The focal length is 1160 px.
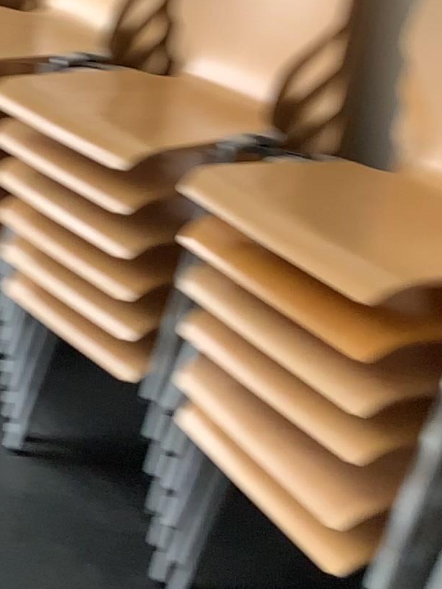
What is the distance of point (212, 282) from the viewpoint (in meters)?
1.83

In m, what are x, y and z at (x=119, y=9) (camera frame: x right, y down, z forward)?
(-0.21, -0.61, 2.43)

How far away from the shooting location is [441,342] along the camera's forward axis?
164 centimetres

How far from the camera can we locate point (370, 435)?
5.66 ft

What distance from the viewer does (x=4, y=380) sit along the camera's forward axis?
2480 mm

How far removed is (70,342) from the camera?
215 centimetres

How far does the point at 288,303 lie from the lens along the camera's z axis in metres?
1.68

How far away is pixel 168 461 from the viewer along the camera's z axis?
84.9 inches

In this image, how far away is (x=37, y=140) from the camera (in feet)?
6.76

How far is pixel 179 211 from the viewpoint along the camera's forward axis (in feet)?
6.21
